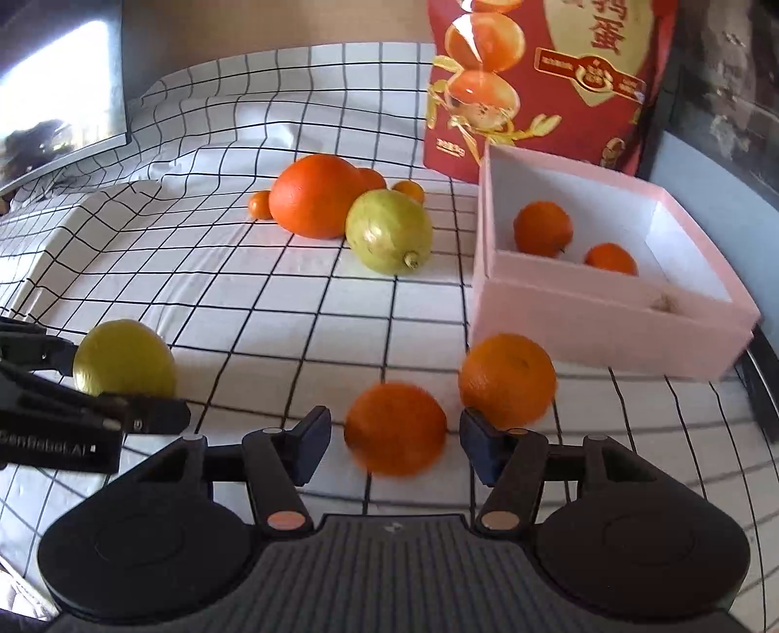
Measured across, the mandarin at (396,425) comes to 3.8 cm.
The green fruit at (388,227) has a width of 5.9 cm.
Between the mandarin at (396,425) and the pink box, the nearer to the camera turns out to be the mandarin.
